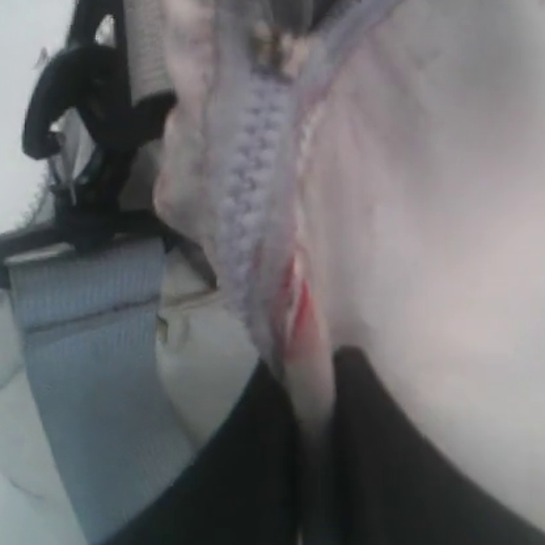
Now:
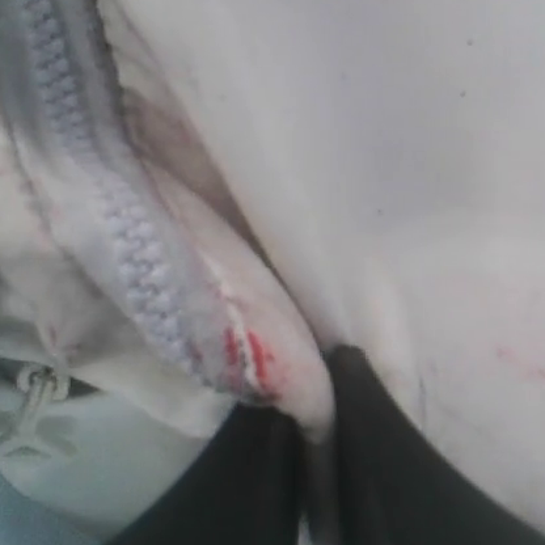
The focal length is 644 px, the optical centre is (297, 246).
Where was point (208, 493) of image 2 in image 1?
on the gripper
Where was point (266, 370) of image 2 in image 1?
moved
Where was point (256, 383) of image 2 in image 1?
moved
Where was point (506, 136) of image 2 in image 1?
out of view
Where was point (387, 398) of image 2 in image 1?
on the gripper
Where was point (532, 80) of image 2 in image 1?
out of view
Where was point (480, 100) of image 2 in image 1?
out of view
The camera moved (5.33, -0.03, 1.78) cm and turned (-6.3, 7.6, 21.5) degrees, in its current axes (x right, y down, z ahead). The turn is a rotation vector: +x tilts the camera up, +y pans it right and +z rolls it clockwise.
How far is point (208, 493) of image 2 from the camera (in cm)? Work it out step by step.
In image 1: it moves with the camera, so can't triangulate
Depth by eye ≈ 7.7 cm
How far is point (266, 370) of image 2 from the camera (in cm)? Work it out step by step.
In image 1: it moved, so can't triangulate
Depth by eye ≈ 10.4 cm
